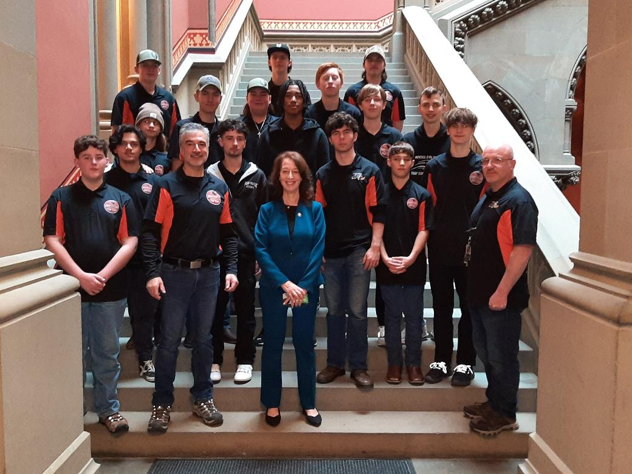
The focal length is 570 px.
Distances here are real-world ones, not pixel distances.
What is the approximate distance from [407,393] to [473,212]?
1.35 meters

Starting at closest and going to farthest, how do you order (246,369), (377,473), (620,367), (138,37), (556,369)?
(620,367) < (556,369) < (377,473) < (246,369) < (138,37)

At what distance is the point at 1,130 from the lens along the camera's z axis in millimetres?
2475

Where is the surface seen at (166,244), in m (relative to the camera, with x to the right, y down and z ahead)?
(-0.96, 0.05, 3.67)

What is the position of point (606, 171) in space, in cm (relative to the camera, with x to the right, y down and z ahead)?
(130, -29, 254)

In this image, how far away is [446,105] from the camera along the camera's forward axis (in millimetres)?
6213

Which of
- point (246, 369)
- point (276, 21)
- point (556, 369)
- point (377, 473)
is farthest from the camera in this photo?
point (276, 21)

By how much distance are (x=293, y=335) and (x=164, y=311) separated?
0.85 meters

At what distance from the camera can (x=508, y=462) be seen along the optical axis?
11.9 ft

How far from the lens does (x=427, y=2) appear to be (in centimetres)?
929

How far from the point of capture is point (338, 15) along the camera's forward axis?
16.0 metres

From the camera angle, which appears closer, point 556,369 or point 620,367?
point 620,367

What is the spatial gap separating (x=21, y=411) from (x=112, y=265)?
1.26m

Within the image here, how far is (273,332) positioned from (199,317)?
19.4 inches

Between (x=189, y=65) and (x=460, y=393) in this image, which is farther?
(x=189, y=65)

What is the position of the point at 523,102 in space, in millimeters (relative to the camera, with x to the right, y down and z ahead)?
(3416, -2215, 9393)

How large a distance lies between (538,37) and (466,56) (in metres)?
1.22

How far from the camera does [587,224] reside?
2.70 metres

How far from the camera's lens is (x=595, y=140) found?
2642 millimetres

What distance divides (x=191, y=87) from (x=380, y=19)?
329 inches

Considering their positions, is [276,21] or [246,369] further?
[276,21]

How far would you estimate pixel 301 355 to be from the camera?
3792 mm

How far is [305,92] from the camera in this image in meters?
4.59
